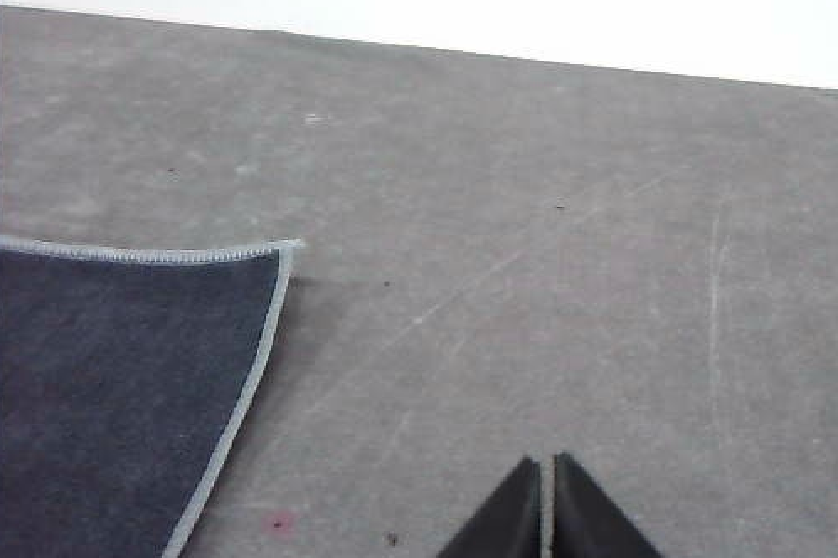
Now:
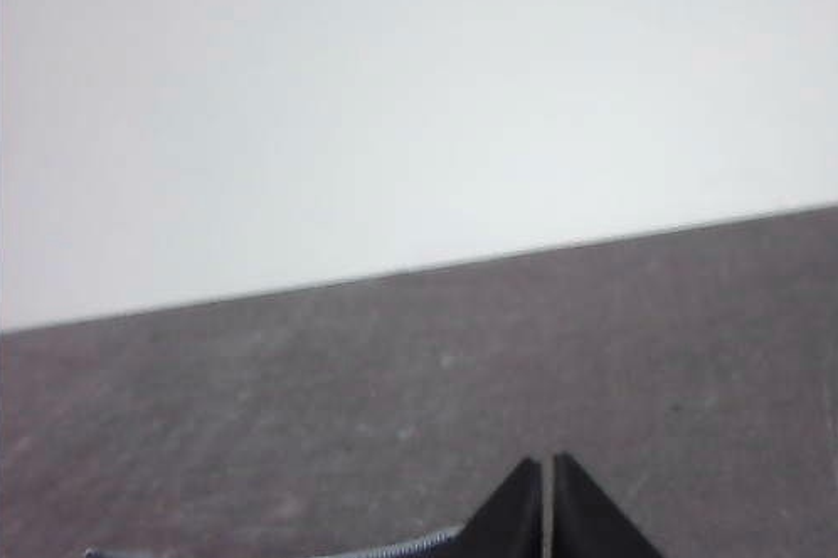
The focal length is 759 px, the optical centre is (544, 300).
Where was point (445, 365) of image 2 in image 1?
[308, 121]
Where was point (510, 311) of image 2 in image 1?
[395, 93]
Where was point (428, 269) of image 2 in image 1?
[309, 38]
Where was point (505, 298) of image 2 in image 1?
[392, 81]
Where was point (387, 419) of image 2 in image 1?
[227, 153]
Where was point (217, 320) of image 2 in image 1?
[40, 27]
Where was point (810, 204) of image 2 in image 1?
[730, 74]
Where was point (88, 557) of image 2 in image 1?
out of view
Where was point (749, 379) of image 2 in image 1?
[641, 198]
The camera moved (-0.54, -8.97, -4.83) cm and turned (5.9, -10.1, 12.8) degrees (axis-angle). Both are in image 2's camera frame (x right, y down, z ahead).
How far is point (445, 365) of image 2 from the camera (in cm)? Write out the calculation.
In image 1: (308, 121)
Lens distortion: small
Without the rotation = (308, 121) rotated by (-5.9, 10.1, -12.8) degrees = (427, 246)
Shift in y = 246 - 365 = -119 px
Pixels from centre = 246 - 300 = -54 px
Depth = (focal length * move down - pixels from centre * move ahead) / shift = (759 * (-8.97) - (-54) * (-4.83)) / (-119) = (-6808.23 - 260.82) / (-119) = -7069.05 / (-119) = 59.4 cm
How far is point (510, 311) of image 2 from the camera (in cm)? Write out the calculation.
In image 1: (395, 93)
Lens distortion: small
Without the rotation = (395, 93) rotated by (-5.9, 10.1, -12.8) degrees = (500, 200)
Shift in y = 200 - 311 = -111 px
Pixels from centre = 200 - 300 = -100 px
Depth = (focal length * move down - pixels from centre * move ahead) / shift = (759 * (-8.97) - (-100) * (-4.83)) / (-111) = (-6808.23 - 483) / (-111) = -7291.23 / (-111) = 65.7 cm
